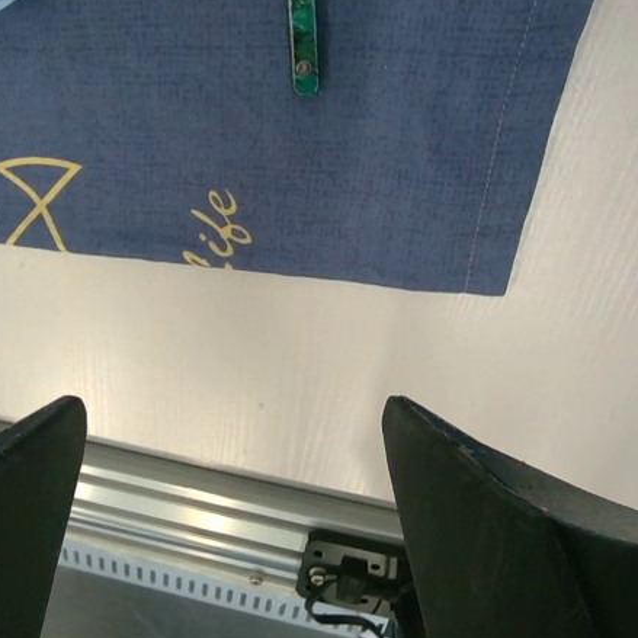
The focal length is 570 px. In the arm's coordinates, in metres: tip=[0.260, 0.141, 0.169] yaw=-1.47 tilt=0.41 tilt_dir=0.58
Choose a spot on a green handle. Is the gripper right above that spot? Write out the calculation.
Green handle: pixel (304, 35)
Going straight down, the gripper lands at: (298, 216)
Offset right in the image ~ 0.000 m
Offset up in the image ~ 0.080 m
Image right, in the arm's axes = (cos(yaw), sin(yaw)) = (cos(-1.47), sin(-1.47)) = (0.101, -0.995)
Image up, in the arm's axes = (-sin(yaw), cos(yaw)) = (0.995, 0.101)
Move = offset right * image right + offset up * image up = 0.000 * (0.101, -0.995) + 0.080 * (0.995, 0.101) = (0.080, 0.008) m
Target = tip + move = (0.260, 0.141) + (0.080, 0.008) = (0.340, 0.149) m
Distance to move = sqrt(0.080**2 + 0.008**2) = 0.080 m
Lined up (within 0.02 m)? 0.080 >= 0.02, so no
